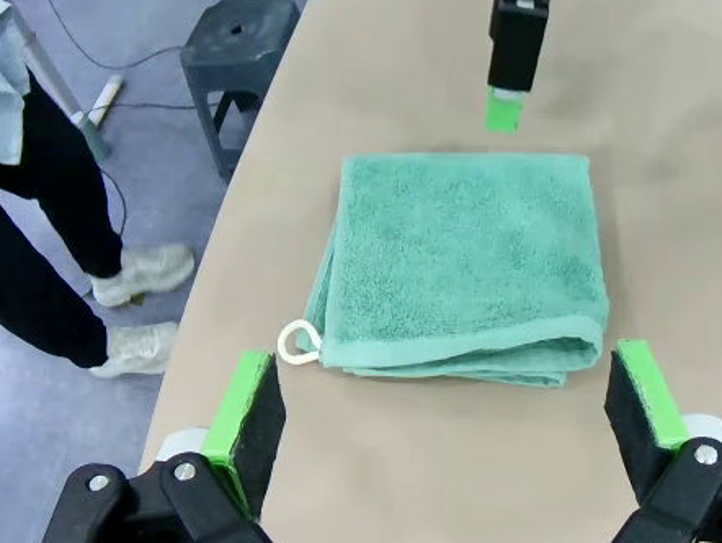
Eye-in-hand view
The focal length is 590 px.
> Edge to edge, how wide is the towel at column 463, row 269? A rough figure will do.
197 millimetres
> How far does the towel at column 463, row 269 lie from the point of view of this shot? A rough figure will do.
410 millimetres
> how far apart the towel at column 463, row 269 and the black stool at column 234, row 49
A rough figure will do.
1112 millimetres
> From where this photo was taken, how far away is the black stool? A rough figure will do.
1314 millimetres
